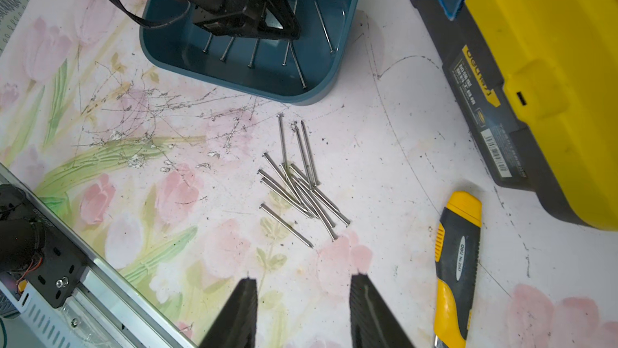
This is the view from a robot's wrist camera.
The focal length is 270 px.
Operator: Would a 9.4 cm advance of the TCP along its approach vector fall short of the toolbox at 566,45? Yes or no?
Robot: no
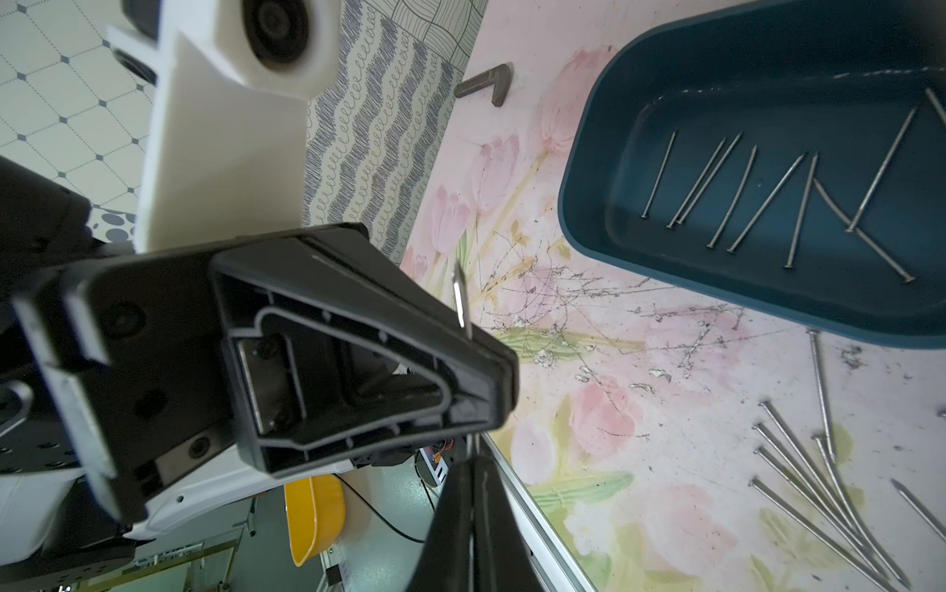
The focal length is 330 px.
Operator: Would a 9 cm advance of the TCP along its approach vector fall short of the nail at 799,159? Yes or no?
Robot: yes
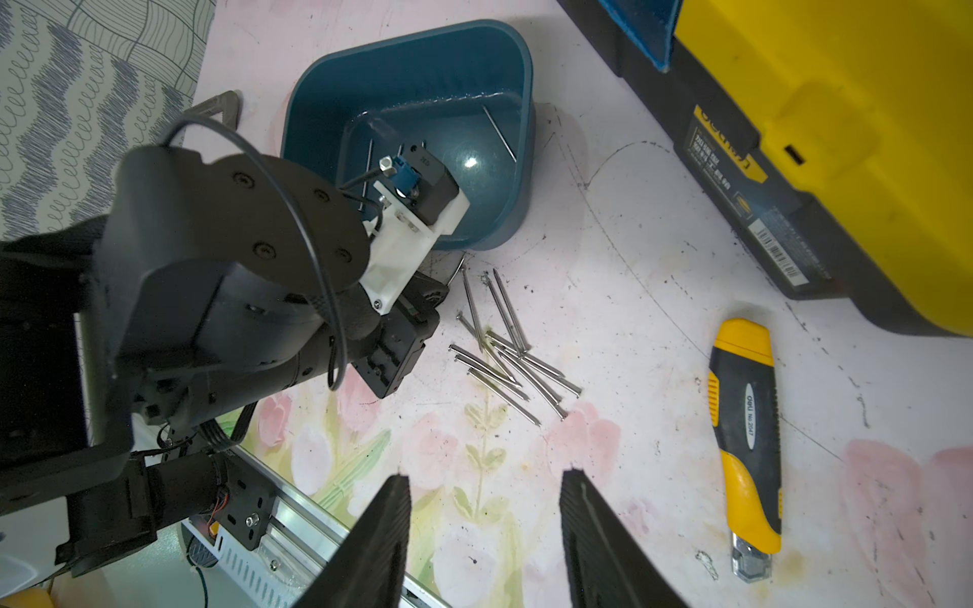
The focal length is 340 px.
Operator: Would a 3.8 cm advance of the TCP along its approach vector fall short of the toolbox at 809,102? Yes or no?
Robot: yes
